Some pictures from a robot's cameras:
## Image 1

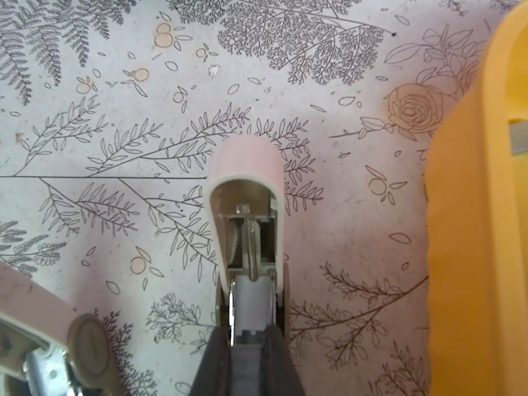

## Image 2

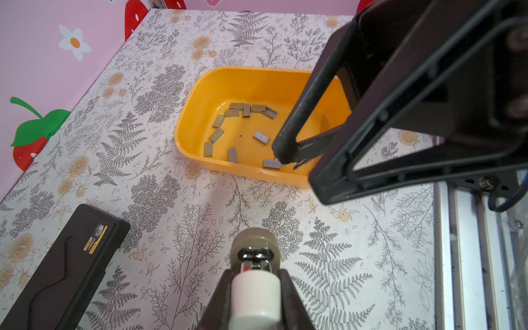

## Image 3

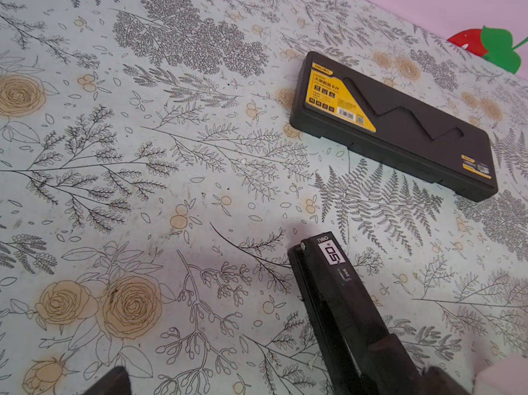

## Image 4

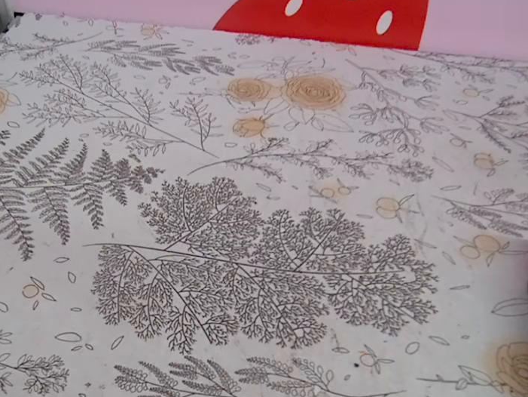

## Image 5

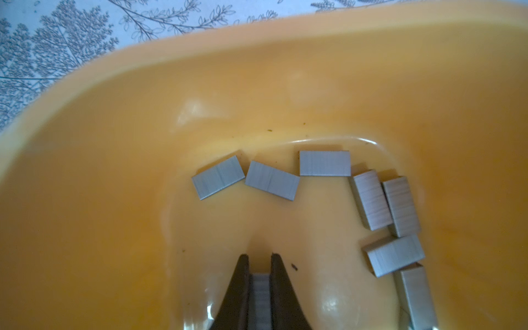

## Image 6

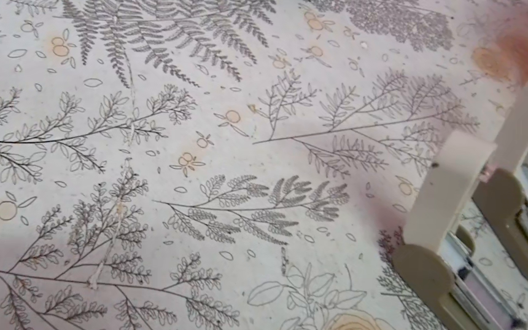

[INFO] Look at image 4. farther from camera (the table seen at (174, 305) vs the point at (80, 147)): The point at (80, 147)
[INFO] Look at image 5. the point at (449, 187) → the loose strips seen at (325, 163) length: 57 millimetres
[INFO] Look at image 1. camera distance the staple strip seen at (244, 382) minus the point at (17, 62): -80 millimetres
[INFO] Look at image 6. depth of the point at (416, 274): 246 millimetres
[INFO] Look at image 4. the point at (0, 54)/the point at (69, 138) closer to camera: The point at (69, 138)
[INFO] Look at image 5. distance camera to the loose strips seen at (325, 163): 96 millimetres
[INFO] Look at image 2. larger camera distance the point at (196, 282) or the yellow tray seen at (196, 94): The yellow tray seen at (196, 94)
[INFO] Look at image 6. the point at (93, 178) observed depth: 191 millimetres
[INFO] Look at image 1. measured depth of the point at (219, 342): 87 millimetres
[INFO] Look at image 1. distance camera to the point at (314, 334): 134 millimetres
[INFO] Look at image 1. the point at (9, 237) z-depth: 147 millimetres
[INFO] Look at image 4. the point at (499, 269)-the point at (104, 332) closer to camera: The point at (104, 332)
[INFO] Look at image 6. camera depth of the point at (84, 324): 165 millimetres
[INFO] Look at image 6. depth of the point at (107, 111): 209 millimetres
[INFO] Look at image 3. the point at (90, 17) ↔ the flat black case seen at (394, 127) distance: 322 millimetres
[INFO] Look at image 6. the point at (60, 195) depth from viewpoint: 180 millimetres
